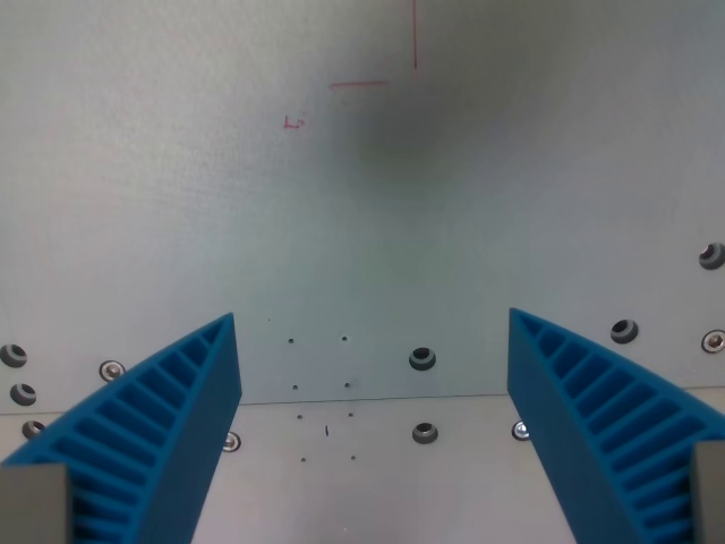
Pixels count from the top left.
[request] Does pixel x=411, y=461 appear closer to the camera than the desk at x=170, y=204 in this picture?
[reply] Nope
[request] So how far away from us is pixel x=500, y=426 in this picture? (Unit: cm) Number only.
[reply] 49.0
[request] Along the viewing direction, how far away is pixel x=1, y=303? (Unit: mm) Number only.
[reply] 452
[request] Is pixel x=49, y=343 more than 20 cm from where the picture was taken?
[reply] Yep
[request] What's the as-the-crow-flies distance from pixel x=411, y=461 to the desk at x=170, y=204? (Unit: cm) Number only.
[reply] 24.8
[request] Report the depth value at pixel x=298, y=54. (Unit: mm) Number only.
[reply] 390
